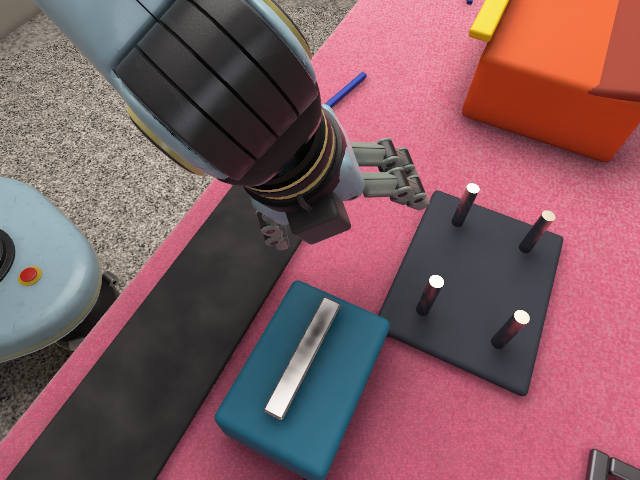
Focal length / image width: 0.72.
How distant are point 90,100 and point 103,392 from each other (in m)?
1.581

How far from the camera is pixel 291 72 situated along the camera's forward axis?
0.183 metres

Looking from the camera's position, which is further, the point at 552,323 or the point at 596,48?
the point at 596,48

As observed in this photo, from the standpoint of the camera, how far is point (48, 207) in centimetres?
109.7

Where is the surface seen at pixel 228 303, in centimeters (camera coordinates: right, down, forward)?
(-8.4, 5.9, 42.8)

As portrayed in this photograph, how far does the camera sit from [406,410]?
38.6 cm

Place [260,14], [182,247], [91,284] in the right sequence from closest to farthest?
[260,14]
[182,247]
[91,284]

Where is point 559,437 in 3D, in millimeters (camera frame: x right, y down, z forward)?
(194, 160, 377)

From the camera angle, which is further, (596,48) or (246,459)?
(596,48)

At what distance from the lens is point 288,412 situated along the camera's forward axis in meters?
0.334

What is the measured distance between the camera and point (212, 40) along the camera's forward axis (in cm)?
17.2

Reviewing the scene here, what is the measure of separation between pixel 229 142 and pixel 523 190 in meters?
0.425

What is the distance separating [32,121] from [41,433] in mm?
1575

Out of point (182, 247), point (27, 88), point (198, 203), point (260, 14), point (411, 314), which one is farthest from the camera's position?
point (27, 88)

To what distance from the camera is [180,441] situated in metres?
0.368

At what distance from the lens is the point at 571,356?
0.415m

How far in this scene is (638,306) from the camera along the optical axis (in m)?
0.444

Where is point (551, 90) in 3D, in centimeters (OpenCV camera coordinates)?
(25.0, -16.1, 50.2)

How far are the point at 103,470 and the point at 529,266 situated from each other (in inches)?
16.12

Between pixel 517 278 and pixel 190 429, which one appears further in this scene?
pixel 517 278

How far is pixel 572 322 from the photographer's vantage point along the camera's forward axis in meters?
0.433

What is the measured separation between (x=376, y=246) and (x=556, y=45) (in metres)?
0.308

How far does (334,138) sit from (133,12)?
4.82 inches
